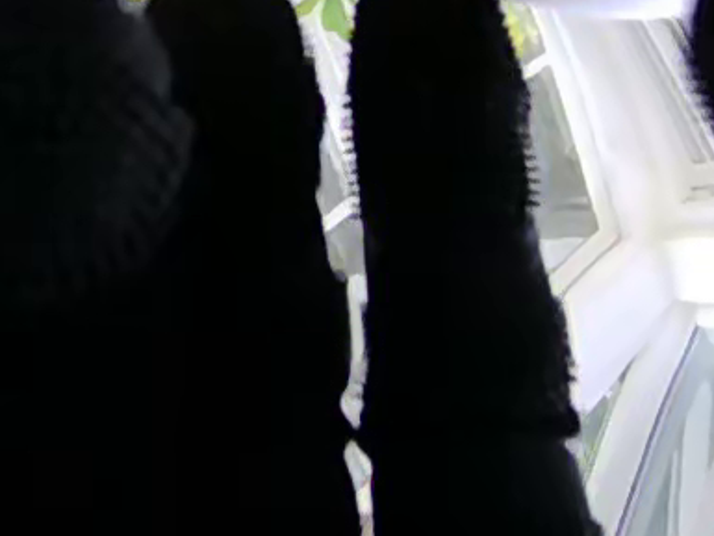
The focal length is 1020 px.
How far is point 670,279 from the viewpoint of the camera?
3.480ft

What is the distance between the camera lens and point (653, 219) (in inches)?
40.74

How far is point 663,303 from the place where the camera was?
3.451 ft

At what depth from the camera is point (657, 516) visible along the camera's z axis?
1054mm

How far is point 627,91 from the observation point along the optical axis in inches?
39.18

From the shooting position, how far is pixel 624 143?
993 millimetres
